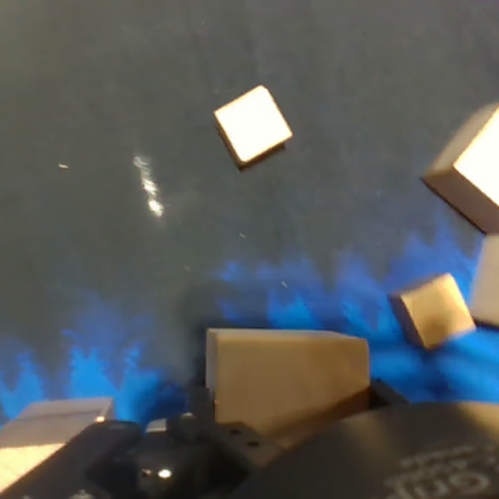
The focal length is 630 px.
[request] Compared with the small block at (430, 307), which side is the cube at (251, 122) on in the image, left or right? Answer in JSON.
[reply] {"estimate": "left"}
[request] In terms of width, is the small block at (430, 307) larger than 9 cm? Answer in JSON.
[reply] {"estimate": false}
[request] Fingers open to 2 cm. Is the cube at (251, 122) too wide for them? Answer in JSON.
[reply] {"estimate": true}
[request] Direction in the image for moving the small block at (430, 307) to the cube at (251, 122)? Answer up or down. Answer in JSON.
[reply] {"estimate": "up"}
